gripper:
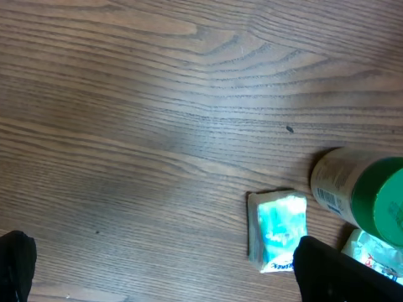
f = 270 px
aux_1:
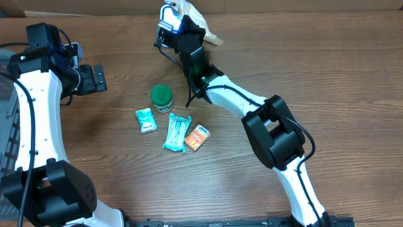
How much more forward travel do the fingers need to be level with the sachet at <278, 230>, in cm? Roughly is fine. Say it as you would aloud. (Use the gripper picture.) twelve centimetres
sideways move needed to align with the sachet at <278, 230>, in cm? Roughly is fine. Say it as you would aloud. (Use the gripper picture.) eleven centimetres to the right
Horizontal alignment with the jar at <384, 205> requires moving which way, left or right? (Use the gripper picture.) right
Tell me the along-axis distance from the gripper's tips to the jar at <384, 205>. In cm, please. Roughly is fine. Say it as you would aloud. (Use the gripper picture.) nine centimetres
